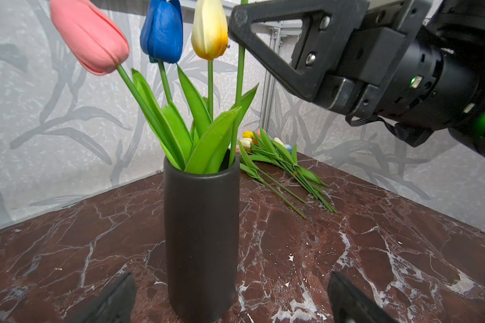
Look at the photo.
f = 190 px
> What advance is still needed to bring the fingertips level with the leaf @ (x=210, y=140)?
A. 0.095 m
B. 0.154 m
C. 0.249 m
A. 0.095 m
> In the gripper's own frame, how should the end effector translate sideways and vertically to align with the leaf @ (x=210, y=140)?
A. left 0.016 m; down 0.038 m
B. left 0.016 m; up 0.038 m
B. left 0.016 m; up 0.038 m
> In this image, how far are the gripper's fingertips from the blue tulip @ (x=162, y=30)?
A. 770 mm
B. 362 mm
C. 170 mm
C. 170 mm
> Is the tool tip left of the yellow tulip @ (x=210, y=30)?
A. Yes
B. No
B. No
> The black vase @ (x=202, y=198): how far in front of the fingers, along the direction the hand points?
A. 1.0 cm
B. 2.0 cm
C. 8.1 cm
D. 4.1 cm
C. 8.1 cm
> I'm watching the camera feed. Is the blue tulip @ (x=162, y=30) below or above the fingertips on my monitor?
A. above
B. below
A. above
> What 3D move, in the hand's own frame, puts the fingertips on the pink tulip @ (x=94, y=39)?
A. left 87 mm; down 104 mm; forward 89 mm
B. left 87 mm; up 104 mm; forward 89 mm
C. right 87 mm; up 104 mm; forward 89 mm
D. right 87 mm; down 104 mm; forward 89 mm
B. left 87 mm; up 104 mm; forward 89 mm
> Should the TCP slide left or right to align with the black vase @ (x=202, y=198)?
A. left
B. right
A. left
